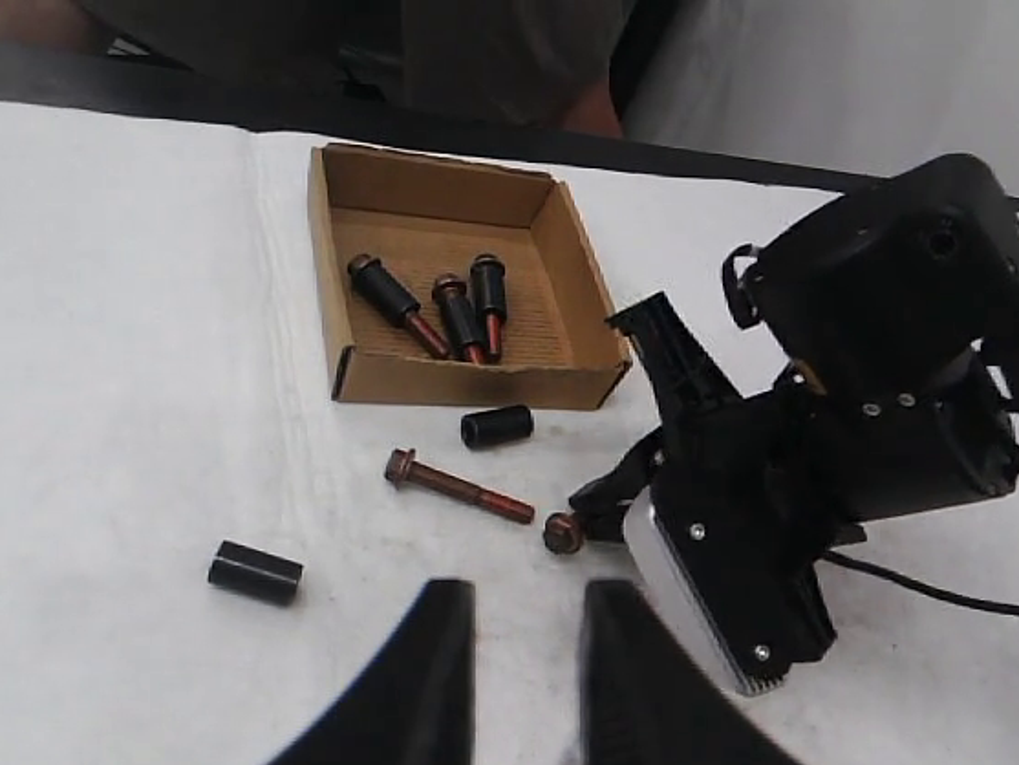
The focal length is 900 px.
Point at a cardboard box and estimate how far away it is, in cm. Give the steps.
Location: (419, 211)
Opposite edges: (317, 272), (603, 282)
Size in pixels = sqrt((603 - 317)**2 + (282 - 272)**2) = 286 px
Physical size ~ 15.6 cm
Depth = focal length * physical size / size in pixels = 900 * 15.6 / 286 = 49.1 cm
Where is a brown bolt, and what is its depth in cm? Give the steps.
Location: (403, 467)
Opposite edges: (389, 463), (529, 505)
Size in pixels = sqrt((529 - 389)**2 + (505 - 463)**2) = 146 px
Physical size ~ 7.0 cm
Depth = focal length * physical size / size in pixels = 900 * 7.0 / 146 = 43.2 cm
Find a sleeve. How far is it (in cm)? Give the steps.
Location: (485, 59)
Opposite edges: (405, 62), (608, 62)
Size in pixels = 608 - 405 = 203 px
Physical size ~ 24.3 cm
Depth = focal length * physical size / size in pixels = 900 * 24.3 / 203 = 107.7 cm
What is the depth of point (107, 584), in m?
0.348
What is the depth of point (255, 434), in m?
0.413
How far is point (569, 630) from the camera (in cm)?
40.1
